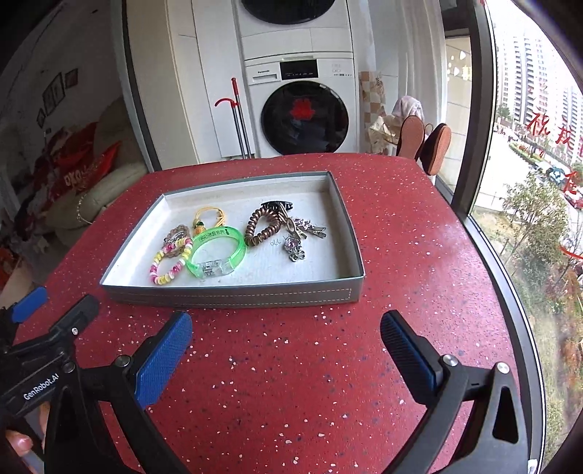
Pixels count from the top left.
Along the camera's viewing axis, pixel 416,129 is 26.3in out.
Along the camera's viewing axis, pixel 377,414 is 4.7in out.
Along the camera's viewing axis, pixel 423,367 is 2.4in out.
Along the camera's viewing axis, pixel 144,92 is 30.7in out.
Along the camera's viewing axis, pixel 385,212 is 11.5in out.
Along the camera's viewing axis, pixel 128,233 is 13.5in out.
